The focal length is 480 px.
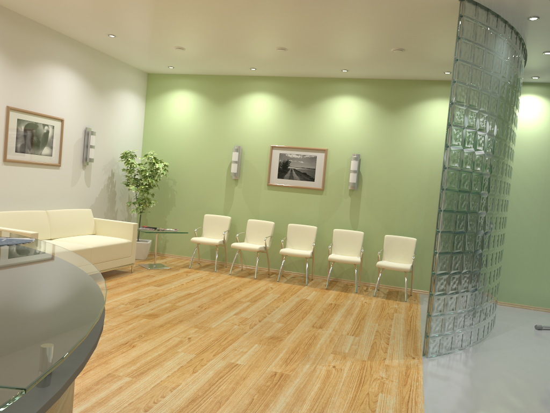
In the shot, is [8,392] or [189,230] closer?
[8,392]

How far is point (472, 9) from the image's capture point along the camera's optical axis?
4427mm

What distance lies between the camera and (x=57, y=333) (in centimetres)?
103

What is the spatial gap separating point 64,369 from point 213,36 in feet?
19.1

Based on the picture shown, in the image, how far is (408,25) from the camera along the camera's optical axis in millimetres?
5153

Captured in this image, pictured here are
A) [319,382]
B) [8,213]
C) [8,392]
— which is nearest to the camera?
[8,392]

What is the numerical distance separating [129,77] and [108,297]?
4335 millimetres

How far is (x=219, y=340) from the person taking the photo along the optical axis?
4486 mm

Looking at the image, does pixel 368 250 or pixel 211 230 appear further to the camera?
pixel 211 230

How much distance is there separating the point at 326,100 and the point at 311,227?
2129 mm

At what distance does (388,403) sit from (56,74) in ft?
19.8

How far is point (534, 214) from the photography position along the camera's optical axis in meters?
7.06

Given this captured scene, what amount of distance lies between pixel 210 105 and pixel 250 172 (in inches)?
56.1

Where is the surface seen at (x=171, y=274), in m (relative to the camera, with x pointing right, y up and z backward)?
(-1.58, -1.04, -7.26)

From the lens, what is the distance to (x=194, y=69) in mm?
8219

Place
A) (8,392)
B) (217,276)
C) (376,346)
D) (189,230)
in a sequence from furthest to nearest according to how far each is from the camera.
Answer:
(189,230)
(217,276)
(376,346)
(8,392)

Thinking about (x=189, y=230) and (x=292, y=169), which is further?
(x=189, y=230)

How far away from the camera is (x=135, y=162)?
8049 mm

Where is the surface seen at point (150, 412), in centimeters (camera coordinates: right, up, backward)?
(-78, -130, -300)

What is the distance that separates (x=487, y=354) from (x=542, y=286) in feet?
9.56

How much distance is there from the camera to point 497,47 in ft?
15.5

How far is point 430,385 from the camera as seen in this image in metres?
3.85

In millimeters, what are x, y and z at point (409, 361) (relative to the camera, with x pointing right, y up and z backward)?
(1233, -1421, -4383)
